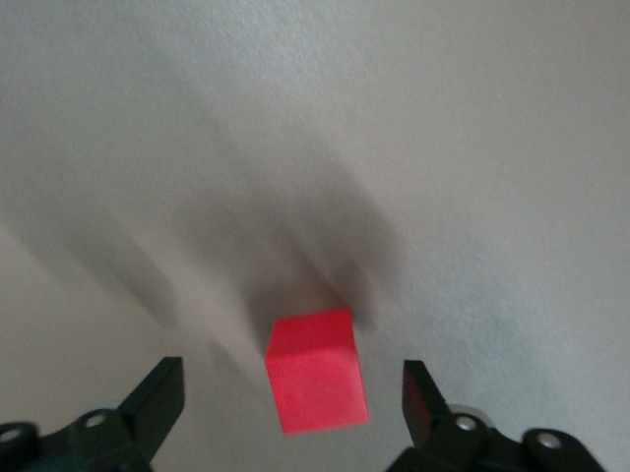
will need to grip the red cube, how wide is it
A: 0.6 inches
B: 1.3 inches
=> B: 1.3 inches
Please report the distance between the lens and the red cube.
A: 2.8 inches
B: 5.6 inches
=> B: 5.6 inches
